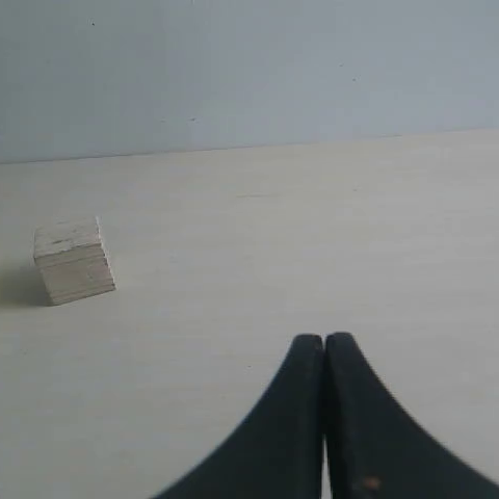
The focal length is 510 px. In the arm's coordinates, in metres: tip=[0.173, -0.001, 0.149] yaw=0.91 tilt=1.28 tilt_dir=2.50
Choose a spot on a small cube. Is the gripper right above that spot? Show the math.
Small cube: at (73, 261)
Where the gripper would land: below the picture
Gap right in the picture: about -0.200 m
Gap up in the picture: about 0.238 m
Picture right, in the arm's axes = (cos(yaw), sin(yaw)) = (cos(0.91), sin(0.91)) = (0.614, 0.790)
Picture up, in the arm's axes = (-sin(yaw), cos(yaw)) = (-0.790, 0.614)
Move = gap right * picture right + gap up * picture up = -0.200 * (0.614, 0.790) + 0.238 * (-0.790, 0.614) = (-0.311, -0.012) m
New position = tip + move = (0.173, -0.001) + (-0.311, -0.012) = (-0.138, -0.013) m
Length of the move = sqrt((-0.311)^2 + (-0.012)^2) = 0.311 m
Lined up (within 0.02 m)? 0.311 >= 0.02, so no
